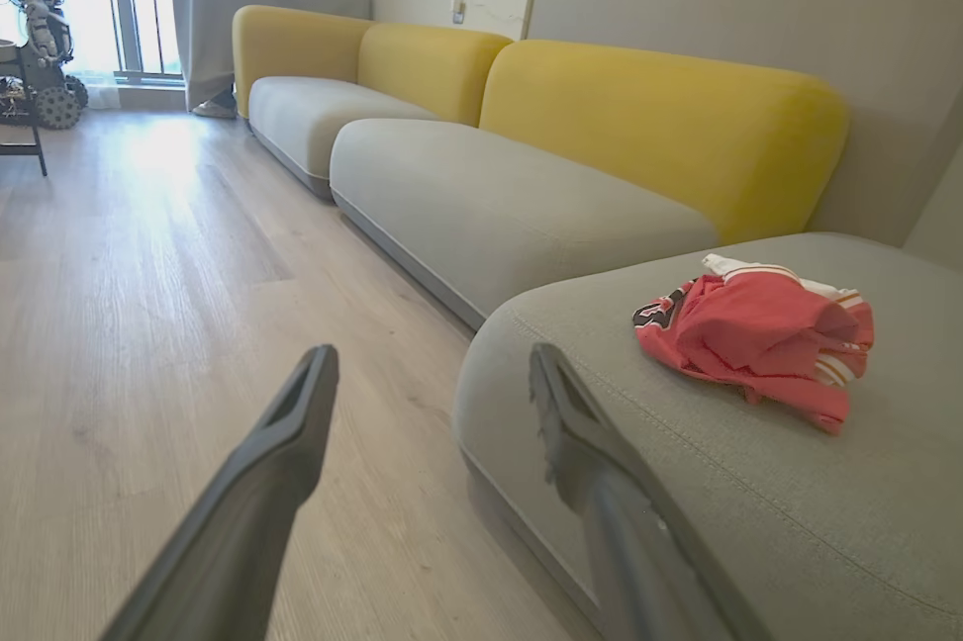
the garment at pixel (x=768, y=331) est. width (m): 0.11
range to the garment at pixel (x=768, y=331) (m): 0.41
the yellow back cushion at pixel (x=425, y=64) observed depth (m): 2.05
